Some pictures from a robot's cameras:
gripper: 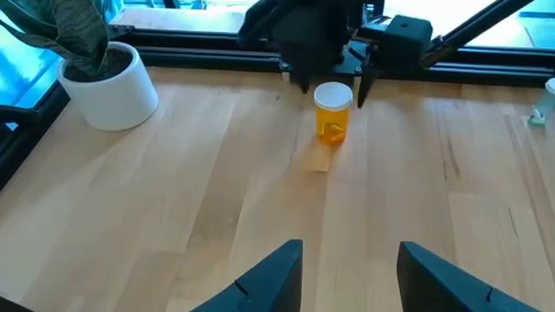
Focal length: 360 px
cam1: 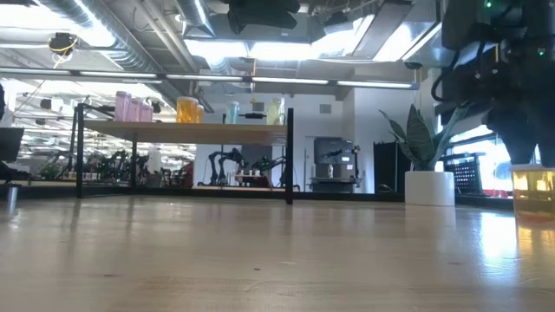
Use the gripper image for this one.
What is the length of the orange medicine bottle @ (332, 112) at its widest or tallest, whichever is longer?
Approx. 0.078 meters.
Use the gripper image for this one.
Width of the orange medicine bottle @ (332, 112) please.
Approx. 0.040 meters.
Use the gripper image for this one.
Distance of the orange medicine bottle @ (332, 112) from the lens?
Approx. 0.421 meters.
